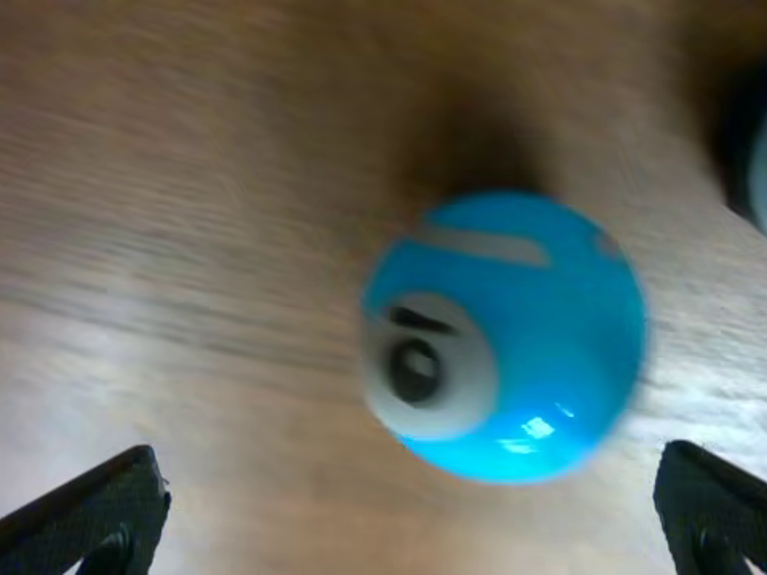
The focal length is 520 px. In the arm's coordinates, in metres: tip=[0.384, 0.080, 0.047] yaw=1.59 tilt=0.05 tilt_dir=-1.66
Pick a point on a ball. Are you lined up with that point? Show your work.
Ball: pixel (504, 329)
Where the gripper would land: (410, 459)
Error right in the image ≈ 0.016 m
Error up in the image ≈ 0.029 m
Image right, in the arm's axes = (cos(yaw), sin(yaw)) = (cos(1.59), sin(1.59)) = (-0.019, 1.000)
Image up, in the arm's axes = (-sin(yaw), cos(yaw)) = (-1.000, -0.019)
Move = error right × image right + error up × image up = 0.016 × (-0.019, 1.000) + 0.029 × (-1.000, -0.019) = (-0.029, 0.015) m
Goal = tip + move = (0.384, 0.080) + (-0.029, 0.015) = (0.355, 0.095) m
Length of the move = √((-0.029)² + 0.015²) = 0.033 m
Lined up (within 0.02 m)? 0.033 ≥ 0.02, so no
